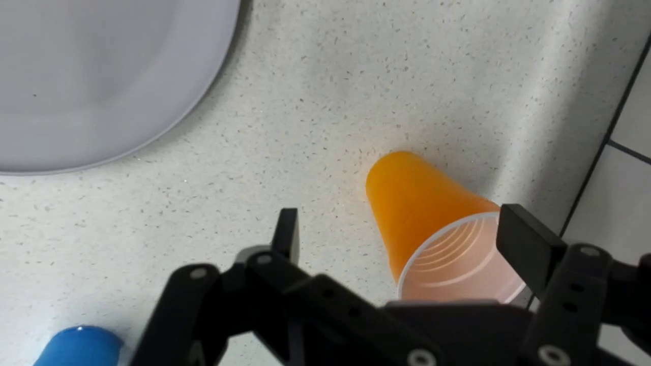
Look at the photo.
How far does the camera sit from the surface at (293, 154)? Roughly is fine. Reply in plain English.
Around 11 inches.

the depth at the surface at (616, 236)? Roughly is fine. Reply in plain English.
I'd estimate 14 inches.

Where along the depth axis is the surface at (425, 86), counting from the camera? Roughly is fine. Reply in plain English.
The camera is 11 inches from the surface at (425, 86).

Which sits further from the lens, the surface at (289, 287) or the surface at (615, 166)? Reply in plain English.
My answer is the surface at (615, 166).

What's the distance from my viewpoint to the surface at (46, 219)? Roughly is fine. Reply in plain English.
Approximately 11 inches.

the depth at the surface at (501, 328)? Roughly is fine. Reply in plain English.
Around 3 inches.

